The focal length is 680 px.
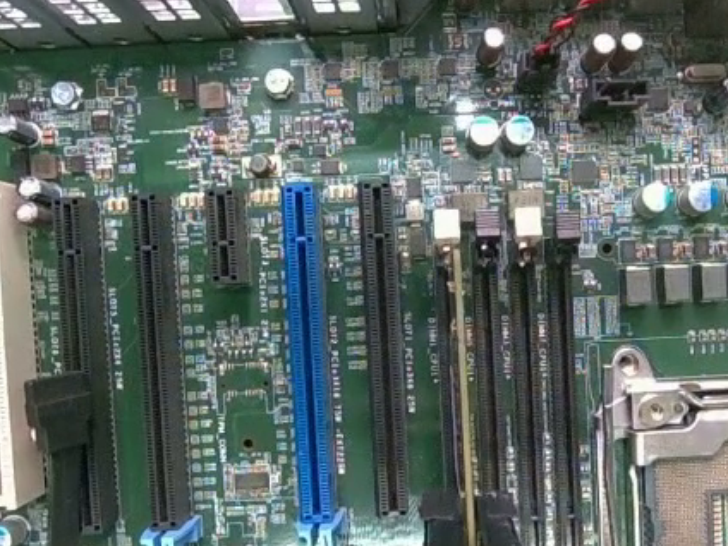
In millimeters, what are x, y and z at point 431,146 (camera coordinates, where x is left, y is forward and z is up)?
(-19, 189, 35)

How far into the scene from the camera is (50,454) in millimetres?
170

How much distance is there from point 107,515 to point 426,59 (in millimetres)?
153

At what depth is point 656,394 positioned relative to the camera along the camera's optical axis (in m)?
0.178

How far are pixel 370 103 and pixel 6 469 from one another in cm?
13.7

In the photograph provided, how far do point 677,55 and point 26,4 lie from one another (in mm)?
168

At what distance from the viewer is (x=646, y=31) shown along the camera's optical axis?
18.5cm

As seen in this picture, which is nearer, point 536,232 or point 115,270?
point 536,232

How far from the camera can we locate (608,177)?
0.184m

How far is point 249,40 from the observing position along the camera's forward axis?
0.195 m

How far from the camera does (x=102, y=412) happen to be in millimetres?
190

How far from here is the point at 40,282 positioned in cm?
19.7

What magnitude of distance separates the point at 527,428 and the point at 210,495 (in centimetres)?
9.1

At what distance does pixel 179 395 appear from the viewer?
19.2 cm

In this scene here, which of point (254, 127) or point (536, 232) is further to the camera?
point (254, 127)

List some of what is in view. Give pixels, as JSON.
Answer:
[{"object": "ram", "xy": [464, 397]}]

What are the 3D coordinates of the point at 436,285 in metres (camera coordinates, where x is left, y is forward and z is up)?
(-0.020, 0.187, -0.004)
